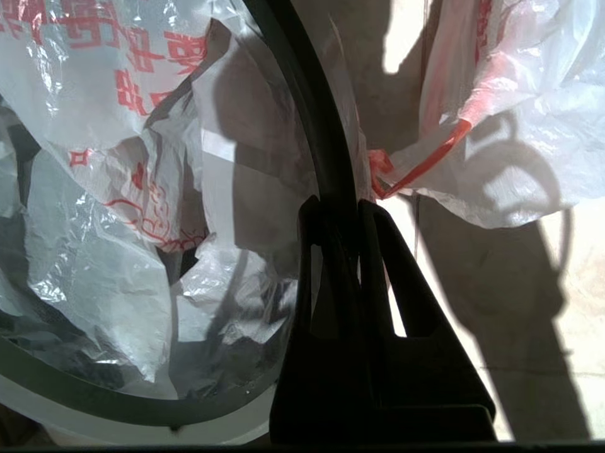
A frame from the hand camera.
### Which lies at a shorter distance from the camera: the point at (421, 90) or the point at (543, 385)?
(A) the point at (421, 90) (B) the point at (543, 385)
(A)

### Camera distance of the point at (535, 242)?
(A) 118.0 cm (B) 41.5 cm (C) 70.0 cm
(B)

### Does the point at (123, 134) appear deeper in the image than the point at (75, 391)?
(A) Yes (B) No
(B)

### How far does the camera sit from the point at (9, 268)?
(A) 42.6 cm (B) 21.6 cm
(B)

### Depth estimate for the point at (585, 233), please.
(A) 40.2 cm (B) 25.7 cm
(A)

### Compute the norm of the vector from the point at (543, 385) to the point at (421, 90).
(A) 126.2 cm (B) 69.7 cm (C) 228.4 cm (D) 38.5 cm
(D)

### Roughly how far is the point at (123, 134) from the point at (585, 233) in the actual scene?
(A) 26.1 cm (B) 43.3 cm
(B)

